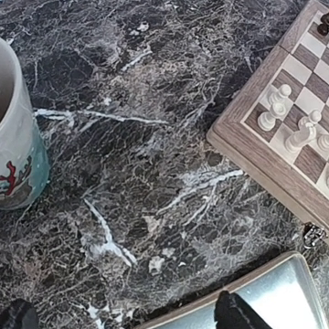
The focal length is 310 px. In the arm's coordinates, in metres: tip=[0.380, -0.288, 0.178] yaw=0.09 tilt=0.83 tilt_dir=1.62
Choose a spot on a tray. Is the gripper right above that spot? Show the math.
Tray: at (288, 293)
Spot straight below the gripper: (118, 291)
Error right in the picture ≈ 0.154 m
Error up in the picture ≈ -0.017 m
Picture right, in the arm's axes = (cos(yaw), sin(yaw)) = (cos(0.09), sin(0.09)) = (0.996, 0.090)
Picture up, in the arm's axes = (-sin(yaw), cos(yaw)) = (-0.090, 0.996)
Move = error right × picture right + error up × picture up = 0.154 × (0.996, 0.090) + (-0.017) × (-0.090, 0.996) = (0.155, -0.003) m
Target = tip + move = (0.380, -0.288) + (0.155, -0.003) = (0.535, -0.291) m
Length of the move = √(0.155² + (-0.003)²) = 0.155 m
Lined up (within 0.02 m)? 0.155 ≥ 0.02, so no
